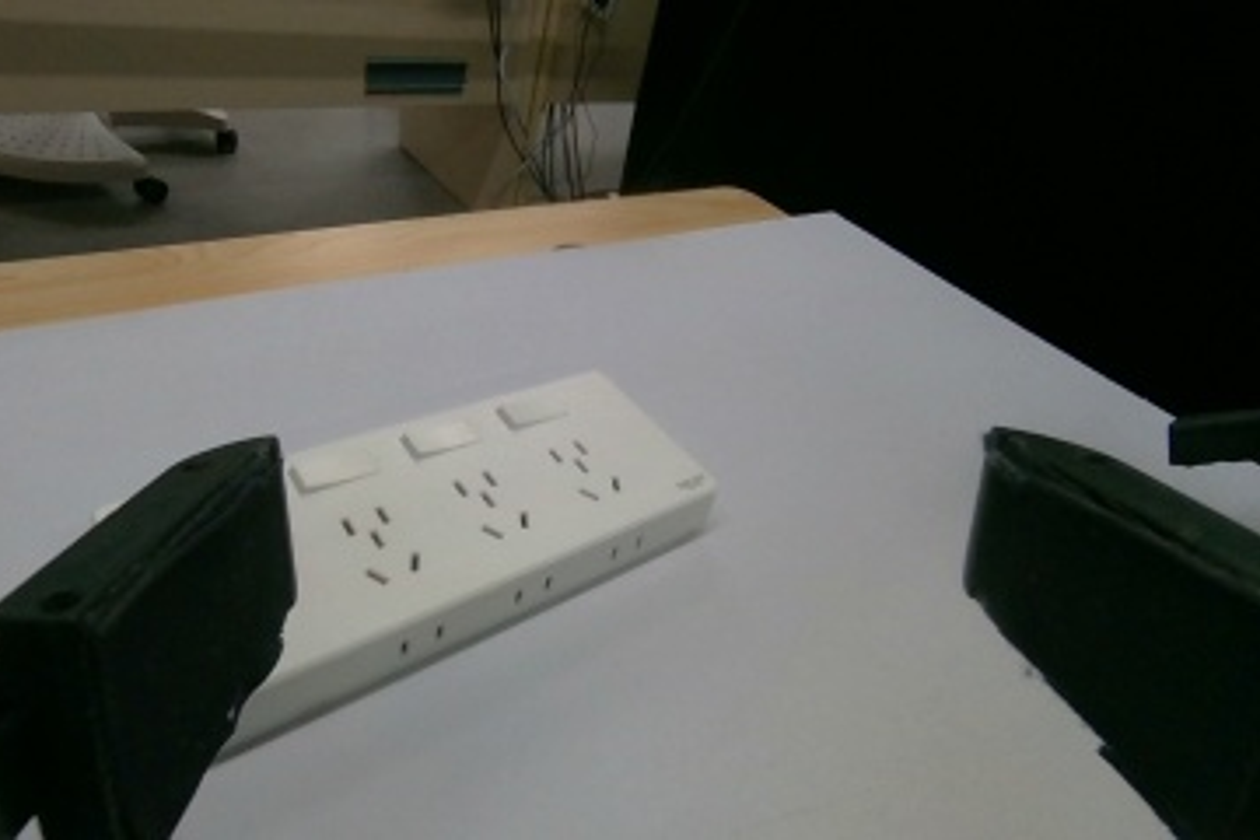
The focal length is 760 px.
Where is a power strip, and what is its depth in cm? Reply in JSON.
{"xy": [484, 526], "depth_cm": 27.1}
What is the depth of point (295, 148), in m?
2.078
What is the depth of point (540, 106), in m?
1.694
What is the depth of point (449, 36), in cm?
149.6
